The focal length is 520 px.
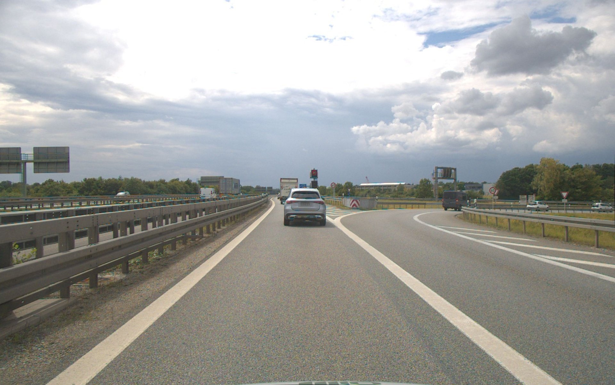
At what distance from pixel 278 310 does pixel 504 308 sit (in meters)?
2.98

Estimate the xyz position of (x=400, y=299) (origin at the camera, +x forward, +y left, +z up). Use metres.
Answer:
(7.41, -1.26, -1.50)

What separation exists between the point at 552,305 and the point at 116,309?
586 cm

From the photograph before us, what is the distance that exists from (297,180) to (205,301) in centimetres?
5666

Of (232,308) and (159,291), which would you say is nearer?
(232,308)

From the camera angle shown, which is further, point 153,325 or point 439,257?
point 439,257

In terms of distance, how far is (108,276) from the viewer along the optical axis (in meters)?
9.82

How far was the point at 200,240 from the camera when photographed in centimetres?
1595

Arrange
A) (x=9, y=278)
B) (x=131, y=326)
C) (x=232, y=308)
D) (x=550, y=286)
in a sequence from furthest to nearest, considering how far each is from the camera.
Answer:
(x=550, y=286)
(x=232, y=308)
(x=131, y=326)
(x=9, y=278)

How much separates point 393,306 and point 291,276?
2796 mm

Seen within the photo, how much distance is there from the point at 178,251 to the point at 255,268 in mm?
4136

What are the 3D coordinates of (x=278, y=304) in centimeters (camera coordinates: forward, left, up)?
(705, 46, -150)

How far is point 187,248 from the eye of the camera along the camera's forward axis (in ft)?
47.1

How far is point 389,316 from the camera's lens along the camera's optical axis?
20.7 ft

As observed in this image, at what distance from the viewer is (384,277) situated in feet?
30.2

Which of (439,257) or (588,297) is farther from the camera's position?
(439,257)

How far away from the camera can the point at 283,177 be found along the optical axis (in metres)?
63.7

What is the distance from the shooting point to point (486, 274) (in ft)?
31.4

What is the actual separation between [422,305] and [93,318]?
418cm

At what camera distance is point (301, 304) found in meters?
6.89

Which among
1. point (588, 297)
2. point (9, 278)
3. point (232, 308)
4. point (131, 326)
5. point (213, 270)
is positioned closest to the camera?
point (9, 278)

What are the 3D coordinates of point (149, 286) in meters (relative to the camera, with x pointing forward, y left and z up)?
(8.54, 2.70, -1.53)

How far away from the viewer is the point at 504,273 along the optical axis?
9.77 meters
